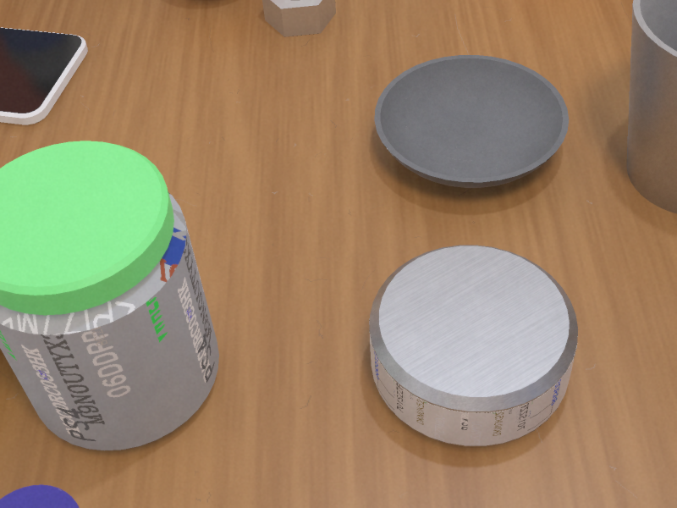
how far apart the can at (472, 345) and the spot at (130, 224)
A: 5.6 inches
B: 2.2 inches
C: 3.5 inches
A
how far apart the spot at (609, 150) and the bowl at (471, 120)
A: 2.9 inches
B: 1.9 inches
A
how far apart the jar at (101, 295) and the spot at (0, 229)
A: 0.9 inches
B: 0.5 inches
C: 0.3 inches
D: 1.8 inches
D
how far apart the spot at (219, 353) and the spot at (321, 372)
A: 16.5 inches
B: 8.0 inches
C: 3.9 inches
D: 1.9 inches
D
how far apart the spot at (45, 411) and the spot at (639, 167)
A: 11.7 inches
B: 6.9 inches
A
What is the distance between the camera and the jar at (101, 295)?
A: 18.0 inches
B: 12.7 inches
B
